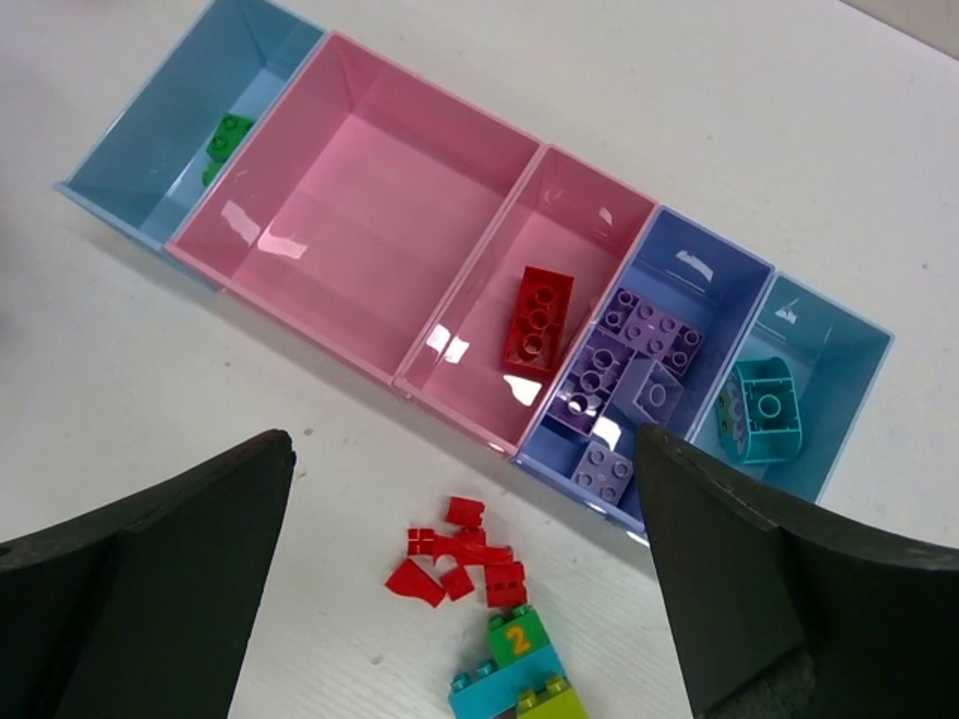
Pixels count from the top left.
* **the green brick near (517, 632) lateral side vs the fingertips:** Right
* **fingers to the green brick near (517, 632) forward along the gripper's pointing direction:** 14 millimetres
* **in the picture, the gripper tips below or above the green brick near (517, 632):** Above
